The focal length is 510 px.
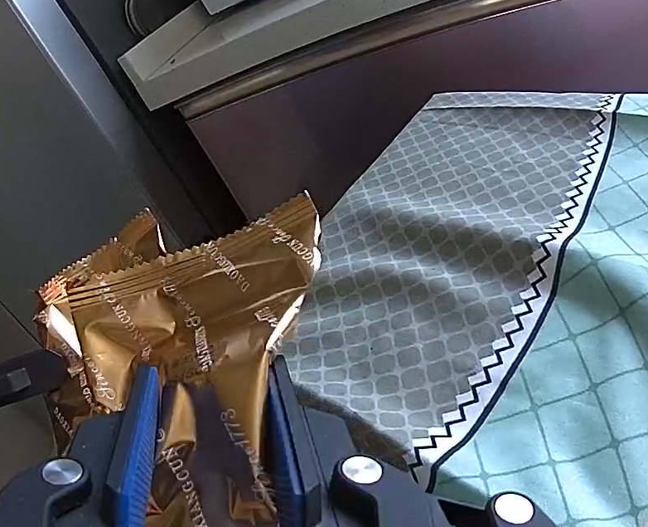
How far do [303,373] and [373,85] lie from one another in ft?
1.350

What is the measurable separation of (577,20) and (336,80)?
0.291 meters

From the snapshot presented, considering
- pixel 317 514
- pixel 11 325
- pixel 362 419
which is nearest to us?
pixel 317 514

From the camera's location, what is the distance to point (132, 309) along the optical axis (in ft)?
0.418

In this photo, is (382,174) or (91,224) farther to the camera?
(91,224)

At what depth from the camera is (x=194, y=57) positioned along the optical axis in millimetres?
573

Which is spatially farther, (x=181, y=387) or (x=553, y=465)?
(x=553, y=465)

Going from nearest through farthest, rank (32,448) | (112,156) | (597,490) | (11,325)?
1. (597,490)
2. (112,156)
3. (11,325)
4. (32,448)

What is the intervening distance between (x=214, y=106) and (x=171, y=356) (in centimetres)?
55.1

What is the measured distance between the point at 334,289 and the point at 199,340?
0.534 feet

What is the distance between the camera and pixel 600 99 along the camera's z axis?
0.300 meters

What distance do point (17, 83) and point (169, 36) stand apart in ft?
0.774

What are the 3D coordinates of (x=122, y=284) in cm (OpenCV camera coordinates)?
(-5.4, 0.6, 13.1)

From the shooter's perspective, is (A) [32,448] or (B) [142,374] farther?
(A) [32,448]

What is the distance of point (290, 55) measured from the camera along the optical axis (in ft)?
1.834

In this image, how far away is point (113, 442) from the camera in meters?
0.085

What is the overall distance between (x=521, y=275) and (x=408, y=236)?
0.075 metres

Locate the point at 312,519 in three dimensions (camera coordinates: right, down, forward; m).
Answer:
(0.000, 0.041, 0.075)

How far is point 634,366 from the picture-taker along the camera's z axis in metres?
0.174

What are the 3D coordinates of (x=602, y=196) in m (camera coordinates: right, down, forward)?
(0.153, -0.034, 0.246)

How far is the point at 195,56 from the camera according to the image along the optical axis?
58.2cm

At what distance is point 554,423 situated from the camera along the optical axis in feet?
0.572

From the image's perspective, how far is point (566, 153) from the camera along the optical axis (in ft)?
0.928
